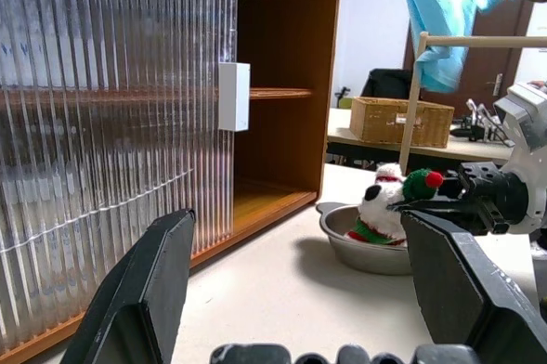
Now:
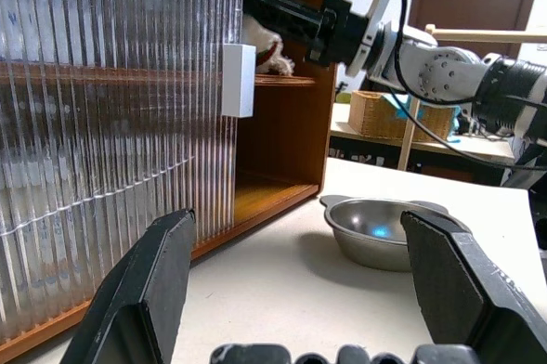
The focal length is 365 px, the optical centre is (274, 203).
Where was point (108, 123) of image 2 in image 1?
[111, 140]
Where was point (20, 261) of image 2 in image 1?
[32, 270]
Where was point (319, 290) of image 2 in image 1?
[313, 294]
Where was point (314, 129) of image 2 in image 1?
[311, 138]
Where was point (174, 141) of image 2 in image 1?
[173, 155]
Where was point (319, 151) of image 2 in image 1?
[317, 159]
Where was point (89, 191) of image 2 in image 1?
[95, 204]
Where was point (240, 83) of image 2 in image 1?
[236, 99]
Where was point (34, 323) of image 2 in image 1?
[45, 328]
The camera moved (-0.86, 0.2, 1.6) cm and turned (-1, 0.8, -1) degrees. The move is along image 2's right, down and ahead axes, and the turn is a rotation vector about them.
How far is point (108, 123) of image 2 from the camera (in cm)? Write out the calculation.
In image 1: (111, 140)
Lens distortion: small
Corrected for the turn = (111, 140) rotated by (1, -0.8, 1) degrees = (105, 130)
Parallax in y = 130 − 123 = 7 px, too small to triangulate
Estimated depth ≈ 23.5 cm
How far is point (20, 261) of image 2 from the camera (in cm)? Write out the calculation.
In image 1: (32, 270)
Lens distortion: small
Corrected for the turn = (32, 270) rotated by (1, -0.8, 1) degrees = (24, 260)
Parallax in x = 24 − 20 = 4 px, too small to triangulate
Estimated depth ≈ 20.8 cm
